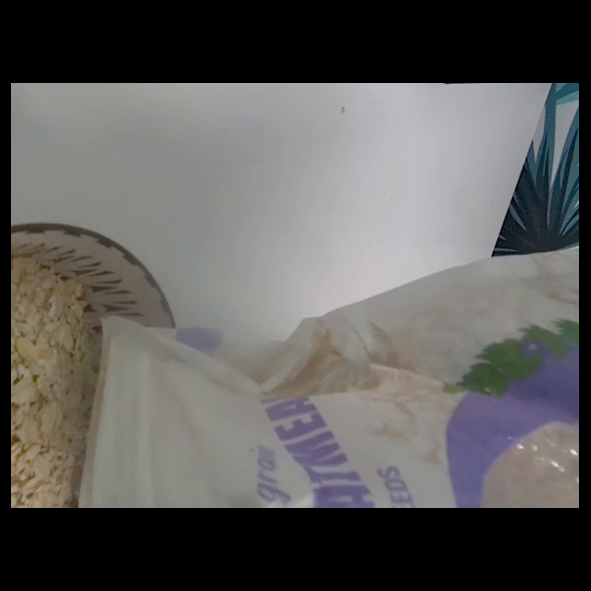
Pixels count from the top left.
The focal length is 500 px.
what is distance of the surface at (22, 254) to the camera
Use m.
0.124 m

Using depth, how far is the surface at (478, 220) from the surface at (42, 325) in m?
0.586 m

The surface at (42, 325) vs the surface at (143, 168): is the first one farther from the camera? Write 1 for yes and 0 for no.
0

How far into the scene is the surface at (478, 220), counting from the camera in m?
0.650 m

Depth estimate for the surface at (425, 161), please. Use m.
0.477 m

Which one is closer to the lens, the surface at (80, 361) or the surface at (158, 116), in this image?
The surface at (80, 361)

